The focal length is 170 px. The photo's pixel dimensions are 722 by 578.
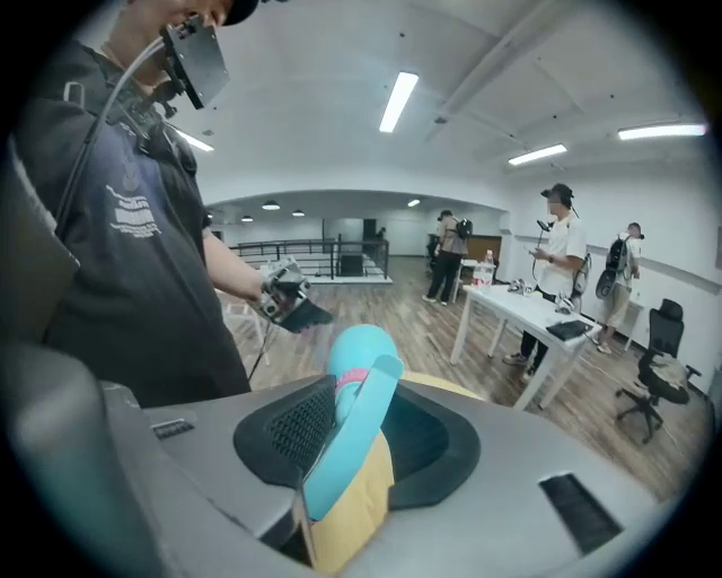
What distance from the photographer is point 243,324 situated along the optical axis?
2250 mm

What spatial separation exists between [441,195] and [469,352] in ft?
12.86

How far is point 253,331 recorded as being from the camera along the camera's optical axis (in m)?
2.11

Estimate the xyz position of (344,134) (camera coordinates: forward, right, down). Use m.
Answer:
(3.197, -0.324, -3.600)

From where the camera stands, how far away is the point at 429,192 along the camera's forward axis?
384.0 cm

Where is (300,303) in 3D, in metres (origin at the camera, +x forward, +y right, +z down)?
(0.370, -0.129, 0.033)

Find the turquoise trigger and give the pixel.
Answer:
(352, 441)

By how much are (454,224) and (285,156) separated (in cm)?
406.6

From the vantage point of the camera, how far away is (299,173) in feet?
11.67

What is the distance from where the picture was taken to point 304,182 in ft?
12.01

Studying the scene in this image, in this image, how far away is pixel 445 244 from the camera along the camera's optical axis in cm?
285.9

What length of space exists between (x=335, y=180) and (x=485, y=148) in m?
3.91

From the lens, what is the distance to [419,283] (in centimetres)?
450.2

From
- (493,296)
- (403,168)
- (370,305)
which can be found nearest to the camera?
(493,296)

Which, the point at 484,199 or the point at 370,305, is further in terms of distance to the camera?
the point at 484,199

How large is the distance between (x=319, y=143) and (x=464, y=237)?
3.79 m

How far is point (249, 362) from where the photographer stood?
5.008 ft

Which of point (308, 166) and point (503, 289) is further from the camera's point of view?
point (308, 166)
